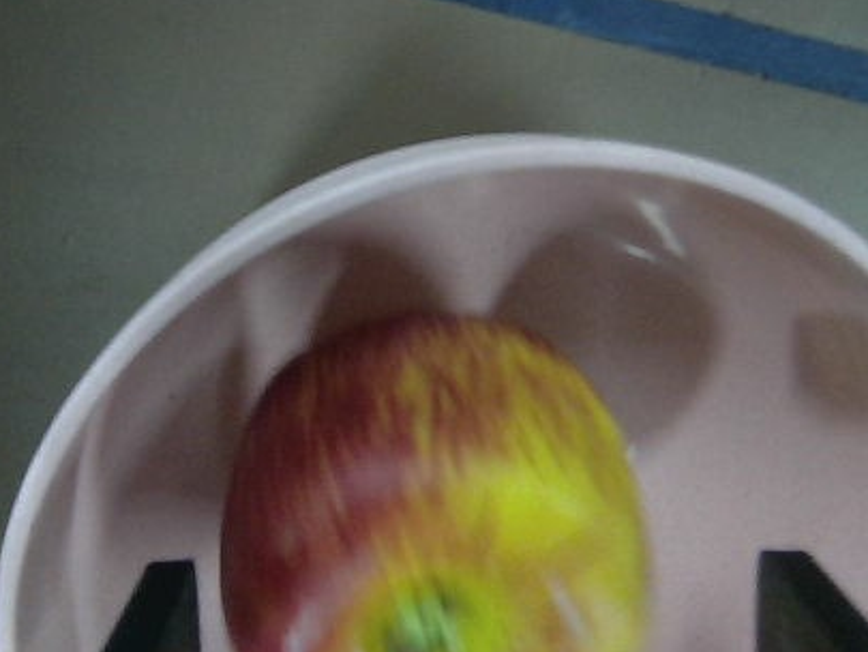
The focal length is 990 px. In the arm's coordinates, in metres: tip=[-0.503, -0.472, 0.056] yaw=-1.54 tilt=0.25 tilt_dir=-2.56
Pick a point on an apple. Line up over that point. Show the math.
Apple: pixel (438, 565)
Going straight down, the gripper lands at: (470, 586)
Error right in the image ≈ -0.007 m
Error up in the image ≈ 0.012 m
Image right, in the arm's axes = (cos(yaw), sin(yaw)) = (cos(-1.54), sin(-1.54)) = (0.031, -1.000)
Image up, in the arm's axes = (-sin(yaw), cos(yaw)) = (1.000, 0.031)
Move = error right · image right + error up · image up = -0.007 · (0.031, -1.000) + 0.012 · (1.000, 0.031) = (0.012, 0.007) m
Goal = tip + move = (-0.503, -0.472) + (0.012, 0.007) = (-0.491, -0.465) m
Distance to move = √(0.012² + 0.007²) = 0.014 m
Lined up before the move (within 0.02 m)? 0.014 < 0.02, so yes
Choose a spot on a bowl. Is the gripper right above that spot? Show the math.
Bowl: pixel (785, 389)
Going straight down, the gripper lands at: (470, 586)
Error right in the image ≈ 0.067 m
Error up in the image ≈ 0.017 m
Image right, in the arm's axes = (cos(yaw), sin(yaw)) = (cos(-1.54), sin(-1.54)) = (0.031, -1.000)
Image up, in the arm's axes = (-sin(yaw), cos(yaw)) = (1.000, 0.031)
Move = error right · image right + error up · image up = 0.067 · (0.031, -1.000) + 0.017 · (1.000, 0.031) = (0.019, -0.066) m
Goal = tip + move = (-0.503, -0.472) + (0.019, -0.066) = (-0.484, -0.538) m
Distance to move = √(0.019² + (-0.066)²) = 0.069 m
Lined up (within 0.02 m)? 0.069 ≥ 0.02, so no
